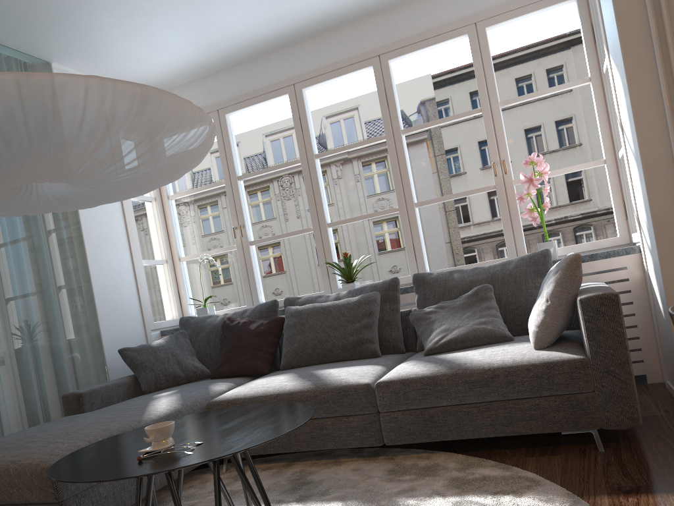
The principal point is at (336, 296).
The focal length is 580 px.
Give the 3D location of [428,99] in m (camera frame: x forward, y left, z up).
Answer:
(57.13, -9.01, 19.38)

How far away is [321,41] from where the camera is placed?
4.33 metres

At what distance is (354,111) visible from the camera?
6035cm

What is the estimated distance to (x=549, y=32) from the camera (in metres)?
24.3

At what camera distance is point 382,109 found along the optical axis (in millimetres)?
4194

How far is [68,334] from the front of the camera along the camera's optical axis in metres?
3.81

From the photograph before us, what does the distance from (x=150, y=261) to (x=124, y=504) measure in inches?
101

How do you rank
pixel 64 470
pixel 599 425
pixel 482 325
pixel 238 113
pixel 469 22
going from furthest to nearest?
pixel 238 113 → pixel 469 22 → pixel 482 325 → pixel 599 425 → pixel 64 470

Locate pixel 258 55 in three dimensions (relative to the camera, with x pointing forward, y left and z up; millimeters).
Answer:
(4518, 611, 1875)

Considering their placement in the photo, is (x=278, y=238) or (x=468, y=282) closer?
(x=468, y=282)

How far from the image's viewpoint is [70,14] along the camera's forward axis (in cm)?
351

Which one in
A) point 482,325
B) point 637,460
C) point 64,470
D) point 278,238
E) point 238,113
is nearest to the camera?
point 64,470

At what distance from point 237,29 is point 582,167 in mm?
2526

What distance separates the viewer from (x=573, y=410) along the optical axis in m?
2.43

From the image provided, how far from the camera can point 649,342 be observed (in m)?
3.39

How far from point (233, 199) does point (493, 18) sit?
7.57 ft

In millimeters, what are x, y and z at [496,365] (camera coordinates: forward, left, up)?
(2564, -703, -304)

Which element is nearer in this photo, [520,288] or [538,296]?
[538,296]

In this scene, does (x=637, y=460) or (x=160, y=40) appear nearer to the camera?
(x=637, y=460)

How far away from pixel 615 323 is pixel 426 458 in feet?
3.38

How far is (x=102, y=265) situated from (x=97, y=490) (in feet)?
7.19

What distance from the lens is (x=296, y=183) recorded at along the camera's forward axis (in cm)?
6372

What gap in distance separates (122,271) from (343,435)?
242cm
